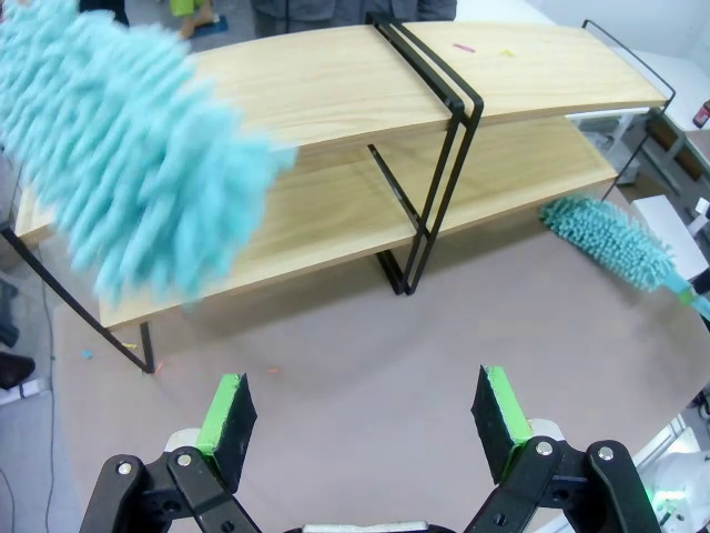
1. which of the spot at pixel column 585, row 483 and the shelves near column 334, row 83 does the camera see from farther away
the shelves near column 334, row 83
2. Has the spot at pixel column 332, row 334 got more than 100 cm of space between it and the camera?
no
3. how far away is the spot at pixel column 615, row 505 from the spot at pixel column 131, row 395
61.2 cm
4. Which sits closer to the camera, the spot at pixel column 493, row 309 or the spot at pixel column 677, row 86, in this frame?
the spot at pixel column 493, row 309
5. What's the range from the camera to the spot at pixel column 122, row 393?
51.8 cm
6. The spot at pixel column 131, row 395 — depth?
51.8 cm
7. Please tell me the depth of the spot at pixel column 615, row 505 as seen from the camera.
6.7 cm
